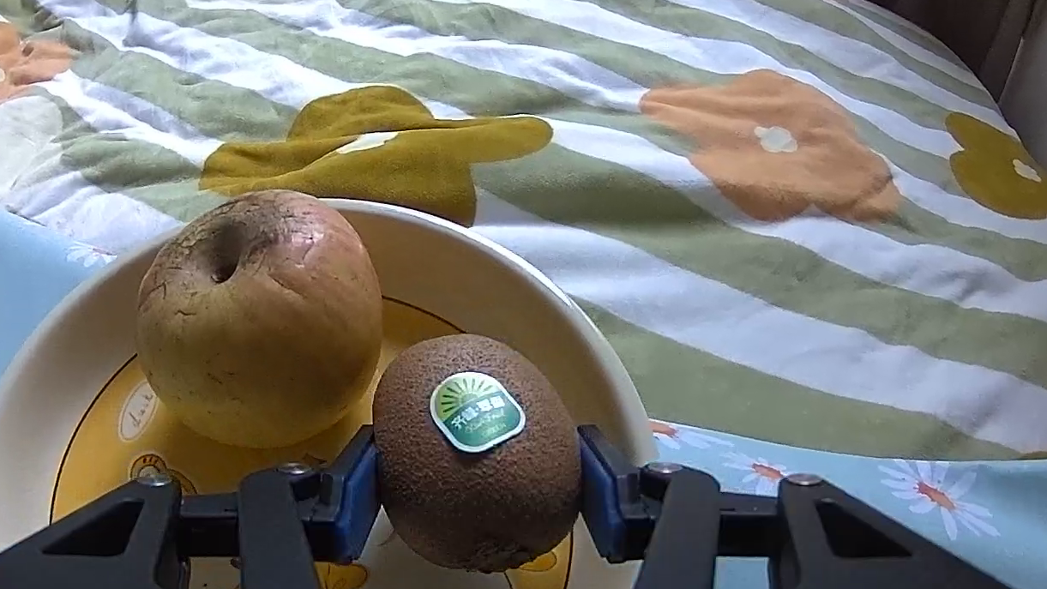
Operator: left or right: which way does the apple go to reach the kiwi?
A: right
B: left
Robot: A: right
Operator: Considering only the image's vertical axis, to reach the apple, which way does the bowl located at (3, 429) need to move?
A: down
B: up
Robot: B: up
Operator: Relative to the apple, tell me if the bowl located at (3, 429) is right or left in the image.
A: right
B: left
Robot: B: left
